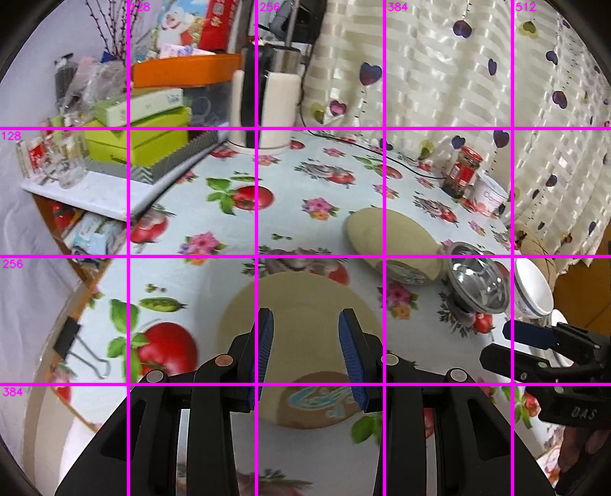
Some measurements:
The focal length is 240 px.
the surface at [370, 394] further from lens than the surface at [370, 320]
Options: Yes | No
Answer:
No
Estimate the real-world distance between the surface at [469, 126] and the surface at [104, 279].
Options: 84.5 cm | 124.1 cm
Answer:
84.5 cm
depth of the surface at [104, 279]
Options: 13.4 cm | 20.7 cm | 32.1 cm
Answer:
20.7 cm
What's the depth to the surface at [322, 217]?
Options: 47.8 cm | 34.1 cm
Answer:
34.1 cm
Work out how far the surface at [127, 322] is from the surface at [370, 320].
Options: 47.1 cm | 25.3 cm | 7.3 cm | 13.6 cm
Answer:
25.3 cm
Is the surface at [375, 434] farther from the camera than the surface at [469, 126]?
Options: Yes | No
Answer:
No
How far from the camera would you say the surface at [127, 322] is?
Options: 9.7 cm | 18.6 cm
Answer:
18.6 cm
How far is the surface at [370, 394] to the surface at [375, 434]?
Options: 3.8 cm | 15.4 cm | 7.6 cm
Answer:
15.4 cm
